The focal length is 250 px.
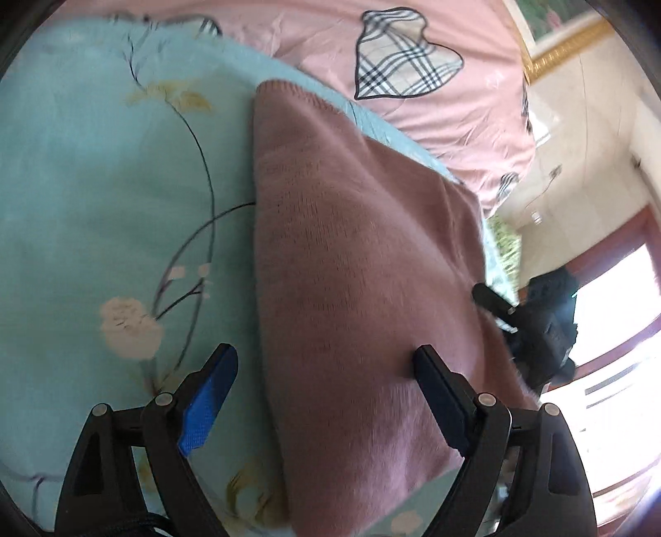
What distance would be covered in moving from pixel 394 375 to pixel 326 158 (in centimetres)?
12.8

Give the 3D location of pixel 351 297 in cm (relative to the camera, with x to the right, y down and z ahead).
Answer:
(1.1, 0.8, 11.4)

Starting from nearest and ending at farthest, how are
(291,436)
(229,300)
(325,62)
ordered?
(291,436) → (229,300) → (325,62)

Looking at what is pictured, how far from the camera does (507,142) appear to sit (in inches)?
18.18

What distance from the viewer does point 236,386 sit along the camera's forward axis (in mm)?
120

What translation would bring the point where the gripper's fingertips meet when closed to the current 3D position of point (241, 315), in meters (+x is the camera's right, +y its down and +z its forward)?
(-0.047, -0.015, 0.006)

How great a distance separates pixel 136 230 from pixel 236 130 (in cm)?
10.5

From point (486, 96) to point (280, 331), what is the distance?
0.570m

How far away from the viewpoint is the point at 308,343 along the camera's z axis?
0.360ft

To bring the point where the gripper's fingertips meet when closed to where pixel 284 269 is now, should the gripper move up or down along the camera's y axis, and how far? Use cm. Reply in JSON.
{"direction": "up", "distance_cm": 3.9}

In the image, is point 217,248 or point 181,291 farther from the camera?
point 217,248

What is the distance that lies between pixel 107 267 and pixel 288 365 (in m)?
0.103

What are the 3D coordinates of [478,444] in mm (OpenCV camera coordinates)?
(42, 46, 51)

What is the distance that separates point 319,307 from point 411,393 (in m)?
0.062

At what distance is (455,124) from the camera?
1.275ft

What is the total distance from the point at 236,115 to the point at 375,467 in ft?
0.793

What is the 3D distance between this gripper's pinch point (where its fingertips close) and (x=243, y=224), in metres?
0.090

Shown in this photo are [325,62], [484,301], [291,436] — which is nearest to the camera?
[291,436]

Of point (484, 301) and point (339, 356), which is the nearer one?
point (339, 356)

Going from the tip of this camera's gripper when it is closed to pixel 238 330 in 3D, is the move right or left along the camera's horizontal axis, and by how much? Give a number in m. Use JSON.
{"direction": "left", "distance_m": 0.048}

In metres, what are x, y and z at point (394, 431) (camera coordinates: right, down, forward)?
(0.032, 0.072, 0.102)

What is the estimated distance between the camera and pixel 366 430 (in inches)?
3.84

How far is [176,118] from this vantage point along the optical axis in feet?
0.416

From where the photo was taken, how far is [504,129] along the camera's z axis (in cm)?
42.8

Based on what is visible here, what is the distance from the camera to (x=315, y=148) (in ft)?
0.480

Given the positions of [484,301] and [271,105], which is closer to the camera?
[271,105]

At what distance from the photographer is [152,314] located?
104 millimetres
